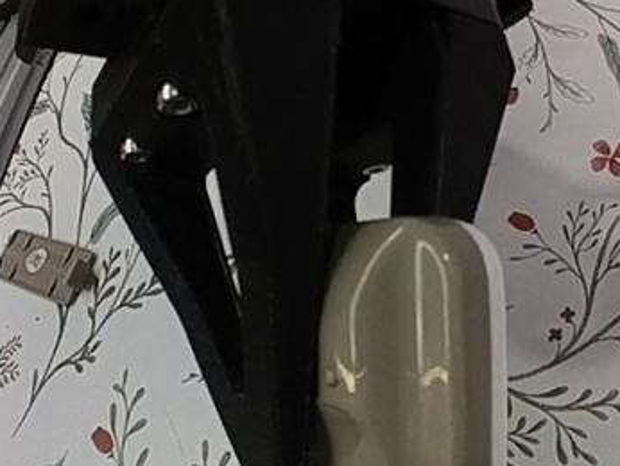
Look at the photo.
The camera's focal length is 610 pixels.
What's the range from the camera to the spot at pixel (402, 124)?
108 mm
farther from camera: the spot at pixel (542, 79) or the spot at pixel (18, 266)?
the spot at pixel (18, 266)
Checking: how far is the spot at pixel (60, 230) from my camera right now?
244 mm
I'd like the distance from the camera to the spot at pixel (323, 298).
88 mm
